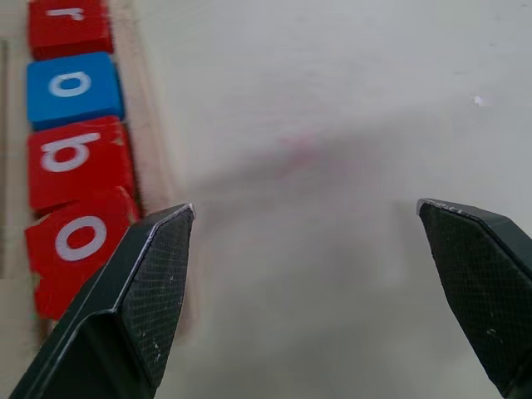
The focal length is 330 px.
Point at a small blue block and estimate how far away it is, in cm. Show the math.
Pixel: (71, 89)
Edge pixels: (27, 97), (118, 84)
Size in the image = √((118 − 27)² + (97 − 84)²) = 92 px
Real size ≈ 3.3 cm
Distance from the camera = focal length × real size ÷ size in the image = 330 × 3.3 ÷ 92 = 11.8 cm
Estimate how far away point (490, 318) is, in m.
0.069
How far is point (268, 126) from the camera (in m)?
0.134
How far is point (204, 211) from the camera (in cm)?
11.4
